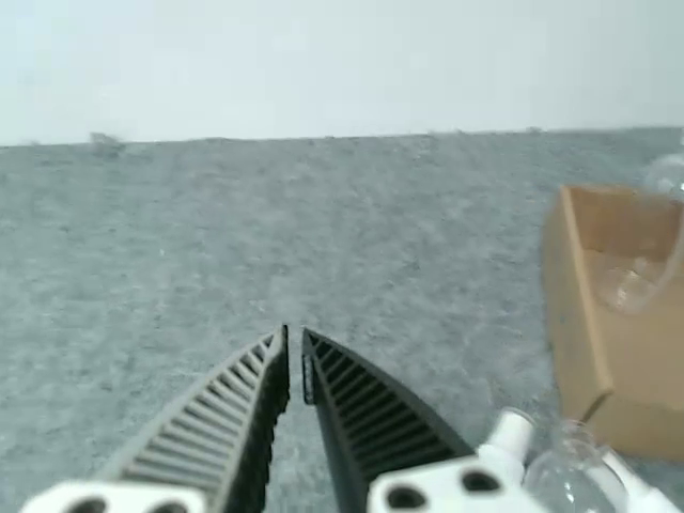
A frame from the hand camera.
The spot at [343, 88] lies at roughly 53.7 centimetres from the camera.
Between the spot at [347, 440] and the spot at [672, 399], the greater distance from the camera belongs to the spot at [672, 399].
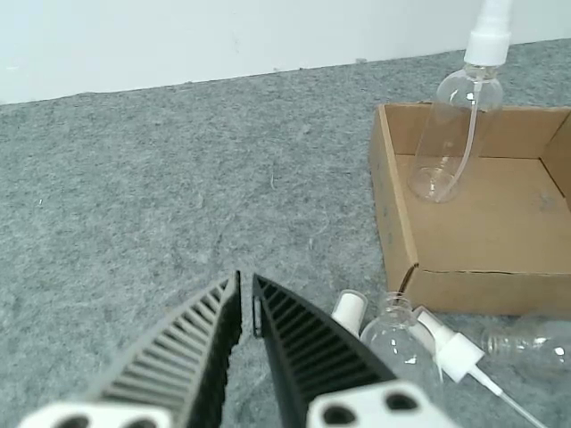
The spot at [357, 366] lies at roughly 8.9 centimetres from the camera.
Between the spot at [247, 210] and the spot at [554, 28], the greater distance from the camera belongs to the spot at [554, 28].
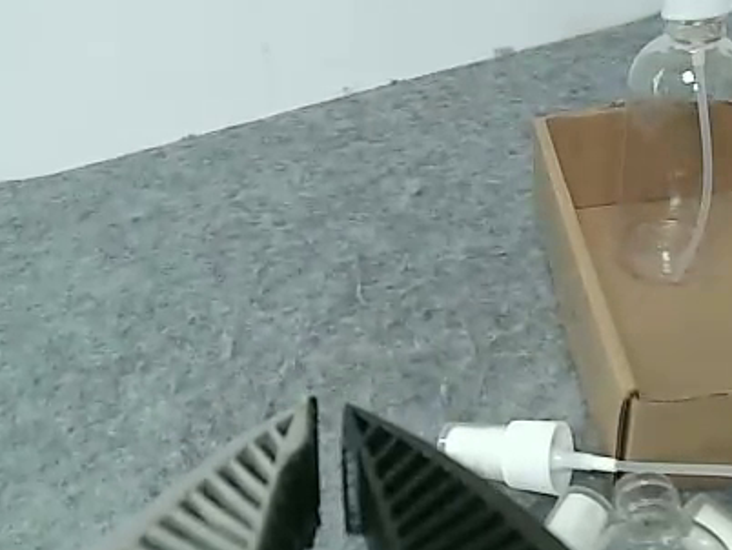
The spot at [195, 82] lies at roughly 43.8 centimetres from the camera.
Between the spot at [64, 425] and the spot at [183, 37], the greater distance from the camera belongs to the spot at [183, 37].
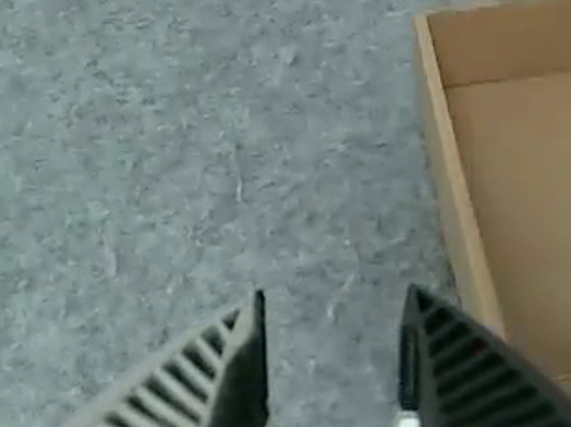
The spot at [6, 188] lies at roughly 35.9 centimetres from the camera.
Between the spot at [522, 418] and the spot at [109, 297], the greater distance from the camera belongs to the spot at [109, 297].
